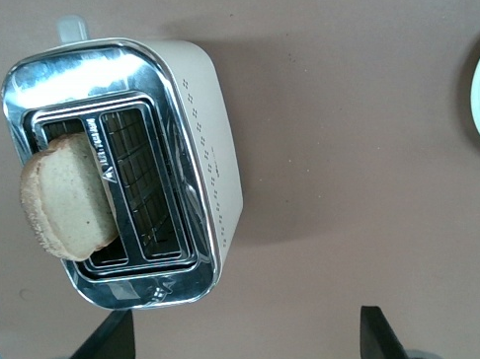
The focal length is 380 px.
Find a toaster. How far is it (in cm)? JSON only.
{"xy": [146, 103], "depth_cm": 30.4}
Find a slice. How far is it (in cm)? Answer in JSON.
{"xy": [63, 194], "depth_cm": 31.1}
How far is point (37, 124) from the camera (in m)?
0.318
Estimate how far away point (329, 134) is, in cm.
49.5
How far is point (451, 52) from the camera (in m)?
0.454
